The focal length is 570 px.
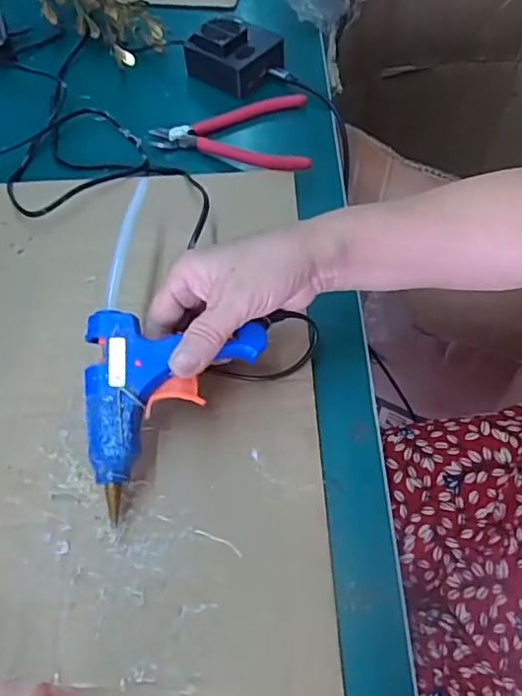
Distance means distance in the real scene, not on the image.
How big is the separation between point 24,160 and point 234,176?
0.687 feet

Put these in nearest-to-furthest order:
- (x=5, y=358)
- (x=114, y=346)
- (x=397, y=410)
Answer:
(x=114, y=346)
(x=5, y=358)
(x=397, y=410)

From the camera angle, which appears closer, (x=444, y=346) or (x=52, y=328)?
(x=52, y=328)

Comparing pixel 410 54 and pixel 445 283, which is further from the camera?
pixel 410 54

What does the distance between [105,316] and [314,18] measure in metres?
0.489

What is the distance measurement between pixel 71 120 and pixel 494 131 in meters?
0.806

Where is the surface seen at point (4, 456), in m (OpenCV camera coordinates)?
(-0.166, 0.071, 0.371)

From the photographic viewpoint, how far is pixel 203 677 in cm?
29.2

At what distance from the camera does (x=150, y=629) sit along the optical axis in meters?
0.306

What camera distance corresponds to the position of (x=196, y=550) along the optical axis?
0.329 metres

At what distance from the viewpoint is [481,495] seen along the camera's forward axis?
453 mm

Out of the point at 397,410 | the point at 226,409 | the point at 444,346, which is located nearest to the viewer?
the point at 226,409

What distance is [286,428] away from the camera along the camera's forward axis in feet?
1.217

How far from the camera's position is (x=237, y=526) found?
1.103 feet

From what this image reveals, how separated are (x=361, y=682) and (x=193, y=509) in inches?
5.27

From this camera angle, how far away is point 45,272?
1.505 ft

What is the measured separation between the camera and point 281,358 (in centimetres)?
39.5

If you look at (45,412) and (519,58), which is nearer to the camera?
(45,412)

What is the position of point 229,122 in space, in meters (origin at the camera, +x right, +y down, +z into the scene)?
(-0.030, -0.219, 0.557)

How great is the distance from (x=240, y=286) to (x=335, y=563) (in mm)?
170

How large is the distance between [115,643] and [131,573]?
0.119 ft

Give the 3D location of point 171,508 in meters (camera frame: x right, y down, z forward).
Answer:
(-0.054, 0.098, 0.345)

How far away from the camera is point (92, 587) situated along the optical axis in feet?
1.053
